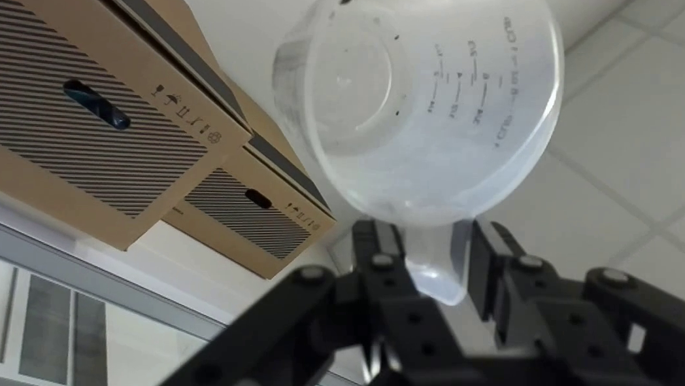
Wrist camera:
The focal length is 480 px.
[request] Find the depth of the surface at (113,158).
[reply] Approx. 681 millimeters
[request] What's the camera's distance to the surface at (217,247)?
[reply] Approx. 1066 millimeters
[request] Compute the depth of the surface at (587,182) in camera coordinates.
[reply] Approx. 1246 millimeters
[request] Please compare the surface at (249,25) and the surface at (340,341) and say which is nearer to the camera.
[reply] The surface at (340,341)
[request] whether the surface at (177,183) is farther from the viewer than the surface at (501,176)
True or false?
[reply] True
